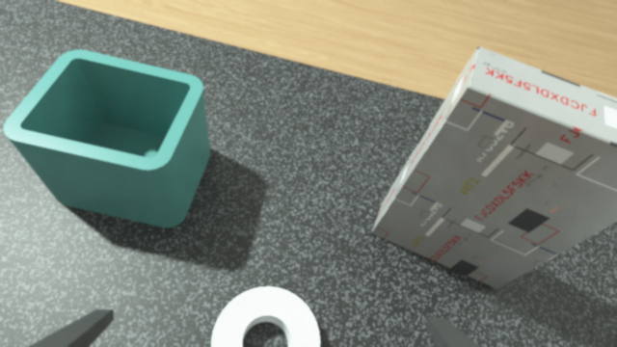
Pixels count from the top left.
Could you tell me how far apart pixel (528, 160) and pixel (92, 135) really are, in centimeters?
around 32 centimeters

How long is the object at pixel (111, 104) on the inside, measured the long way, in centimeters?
around 9 centimeters

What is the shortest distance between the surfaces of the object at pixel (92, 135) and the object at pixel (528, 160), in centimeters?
around 15 centimeters

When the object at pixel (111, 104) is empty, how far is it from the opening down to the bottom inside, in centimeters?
around 7 centimeters

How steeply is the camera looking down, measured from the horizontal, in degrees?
around 55°

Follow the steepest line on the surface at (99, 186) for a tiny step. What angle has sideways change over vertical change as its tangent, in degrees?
around 0°

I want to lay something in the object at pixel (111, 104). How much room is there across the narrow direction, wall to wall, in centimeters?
around 7 centimeters

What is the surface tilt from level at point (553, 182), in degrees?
around 90°

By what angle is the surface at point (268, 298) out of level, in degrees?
around 0°

